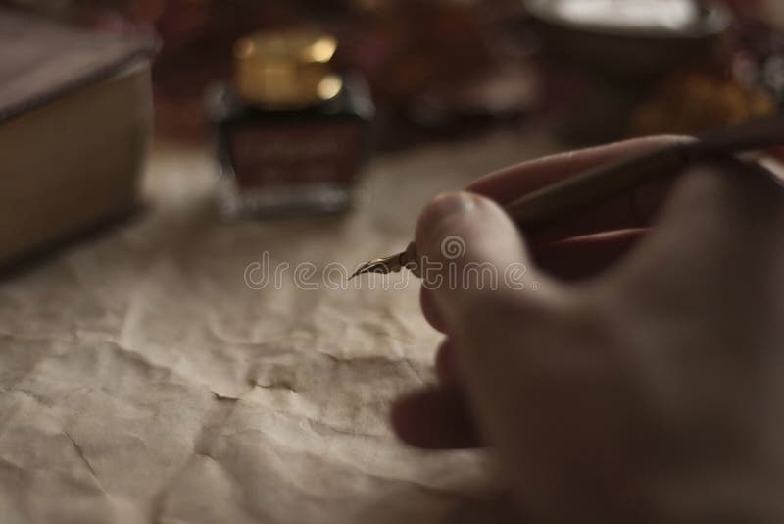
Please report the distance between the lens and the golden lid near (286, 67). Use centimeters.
39.9 cm
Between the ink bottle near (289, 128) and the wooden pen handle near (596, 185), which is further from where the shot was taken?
the ink bottle
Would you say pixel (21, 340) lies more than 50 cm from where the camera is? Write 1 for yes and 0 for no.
0
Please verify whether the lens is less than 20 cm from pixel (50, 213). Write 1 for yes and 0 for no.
0
